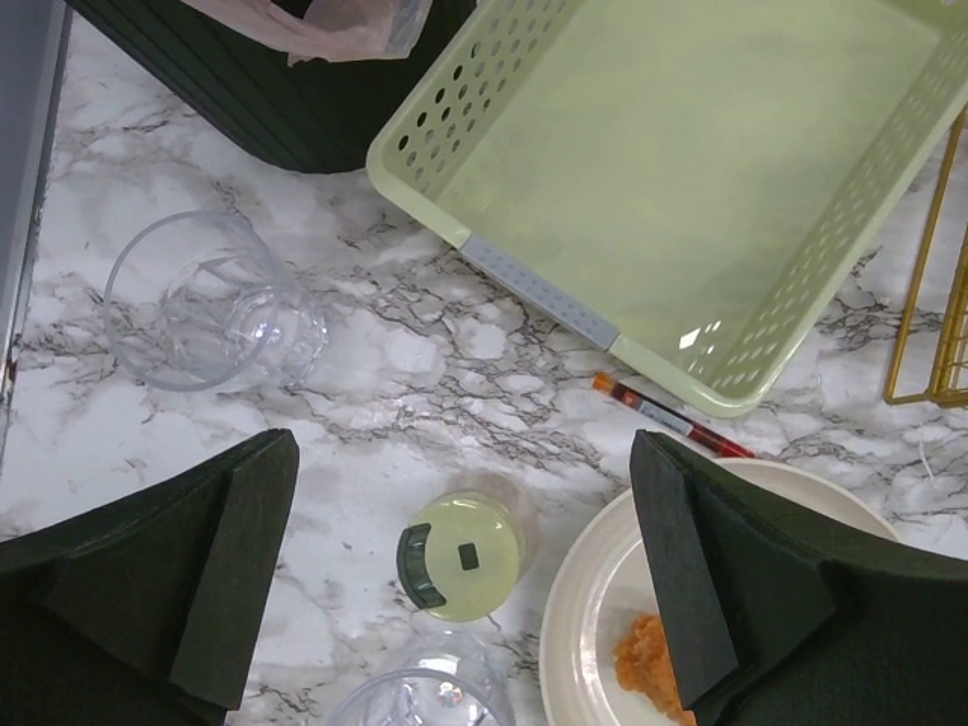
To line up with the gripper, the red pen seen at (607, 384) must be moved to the left in this image.
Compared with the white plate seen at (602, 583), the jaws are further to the left in the image.
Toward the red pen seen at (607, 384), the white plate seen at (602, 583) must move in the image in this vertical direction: up.
